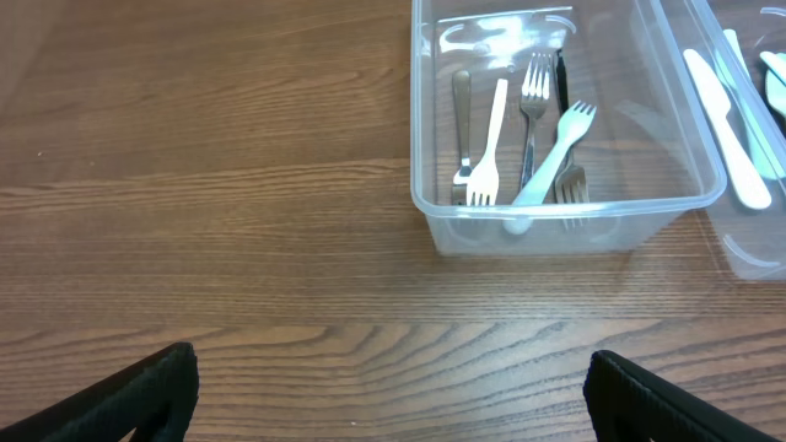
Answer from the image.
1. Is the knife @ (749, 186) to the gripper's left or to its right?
It's right for the knife @ (749, 186).
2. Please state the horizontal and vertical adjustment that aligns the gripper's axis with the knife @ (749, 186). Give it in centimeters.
Move the gripper 28.4 centimeters right and 4.0 centimeters down.
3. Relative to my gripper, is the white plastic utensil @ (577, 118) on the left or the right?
The white plastic utensil @ (577, 118)? right.
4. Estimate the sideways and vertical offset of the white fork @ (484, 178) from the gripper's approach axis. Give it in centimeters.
You'd move 8.0 centimeters right and 5.0 centimeters down.
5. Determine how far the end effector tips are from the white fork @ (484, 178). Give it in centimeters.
Close to 28.4 centimeters.
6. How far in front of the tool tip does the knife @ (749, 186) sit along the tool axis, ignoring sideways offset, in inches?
About 8.9 inches, forward only.
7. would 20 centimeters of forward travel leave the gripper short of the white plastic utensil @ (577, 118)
yes
